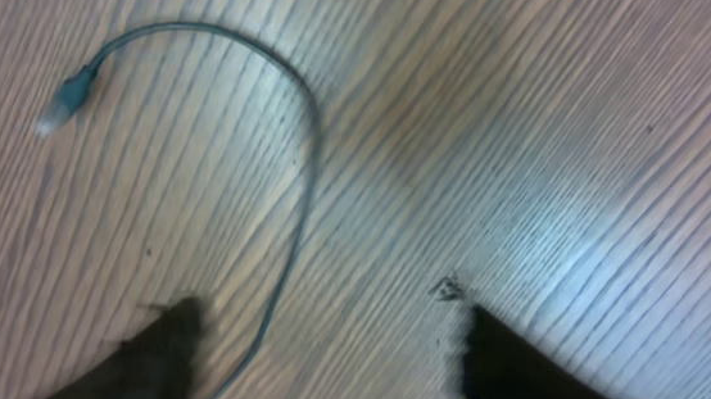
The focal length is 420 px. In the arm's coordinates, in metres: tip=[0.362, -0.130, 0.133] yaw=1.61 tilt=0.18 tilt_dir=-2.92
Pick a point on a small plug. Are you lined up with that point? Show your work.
Small plug: at (68, 100)
Where the gripper would land: (347, 171)
Error right in the image ≈ -0.152 m
Error up in the image ≈ 0.037 m
Image right, in the arm's axes = (cos(yaw), sin(yaw)) = (cos(1.61), sin(1.61)) = (-0.039, 0.999)
Image up, in the arm's axes = (-sin(yaw), cos(yaw)) = (-0.999, -0.039)
Move = error right · image right + error up · image up = -0.152 · (-0.039, 0.999) + 0.037 · (-0.999, -0.039) = (-0.031, -0.153) m
New position = tip + move = (0.362, -0.130) + (-0.031, -0.153) = (0.331, -0.283) m
Distance to move = √((-0.031)² + (-0.153)²) = 0.156 m
Lined up (within 0.02 m)? 0.156 ≥ 0.02, so no
